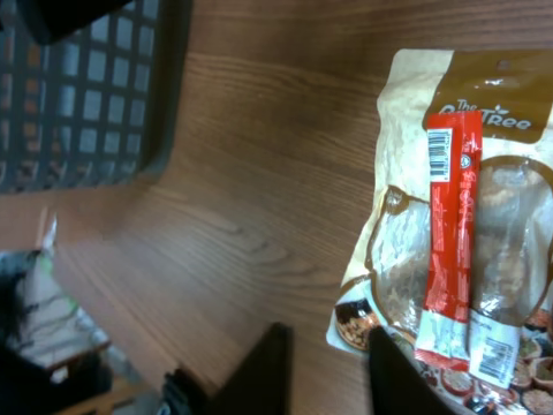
Q1. If this photo were rotated 180 degrees, which would then sit nearer the bottom edge, the red packet at pixel x=454, y=128 or the white label at pixel x=492, y=336?
[a] the red packet [b] the white label
A1. a

Q2. Scanning this photo from top to bottom, which of the red packet at pixel x=454, y=128 or the white label at pixel x=492, y=336 do you reach last?
[a] the red packet [b] the white label
A2. b

Q3. If arms enter from the left and right edges of the photo and the nearer arm always does the grasp, should the left arm take the red packet at pixel x=454, y=128?
[a] yes [b] no
A3. b

